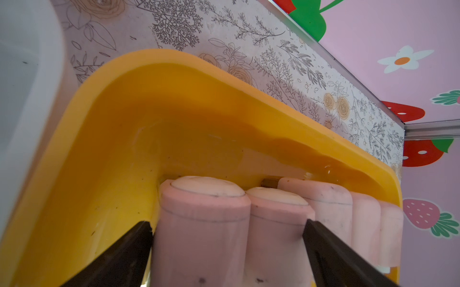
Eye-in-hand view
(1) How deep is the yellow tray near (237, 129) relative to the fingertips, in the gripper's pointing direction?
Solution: Around 9.8 cm forward.
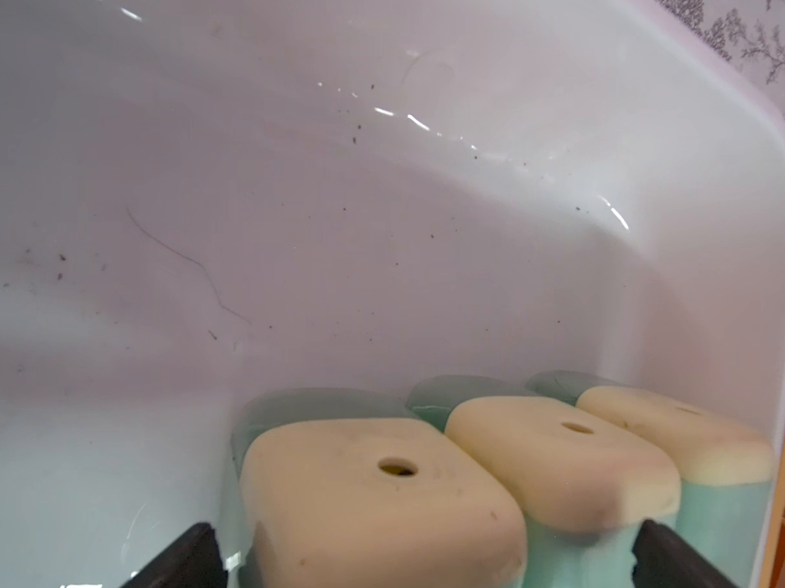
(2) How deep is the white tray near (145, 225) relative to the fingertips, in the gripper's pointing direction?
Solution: Around 5.3 cm forward.
